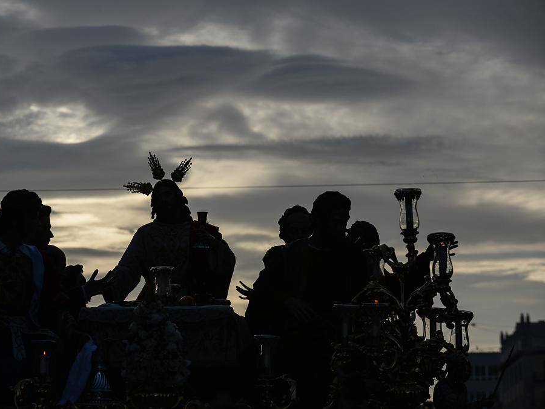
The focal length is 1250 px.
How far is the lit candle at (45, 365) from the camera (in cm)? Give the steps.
Opposite edges: (44, 350), (44, 380)
Actual size ≈ 37.5 cm
Size in pixels = 380 - 350 = 30 px
Distance from the camera = focal length · actual size / size in pixels = 1250 · 37.5 / 30 = 1562.5 cm
